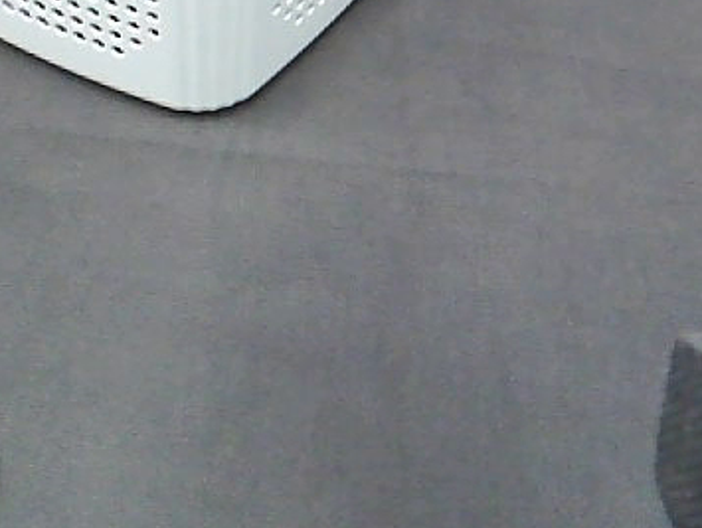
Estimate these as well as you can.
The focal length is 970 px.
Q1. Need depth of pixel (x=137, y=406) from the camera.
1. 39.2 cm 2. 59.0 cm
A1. 1.

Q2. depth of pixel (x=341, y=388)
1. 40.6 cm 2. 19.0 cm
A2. 1.

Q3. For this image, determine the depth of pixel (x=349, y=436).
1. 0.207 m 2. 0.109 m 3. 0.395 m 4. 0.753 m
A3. 3.

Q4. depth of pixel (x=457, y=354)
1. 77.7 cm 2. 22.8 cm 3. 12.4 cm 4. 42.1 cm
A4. 4.

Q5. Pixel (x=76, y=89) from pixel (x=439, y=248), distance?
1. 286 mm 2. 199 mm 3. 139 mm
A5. 2.

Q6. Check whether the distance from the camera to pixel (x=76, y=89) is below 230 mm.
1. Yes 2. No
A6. 2.

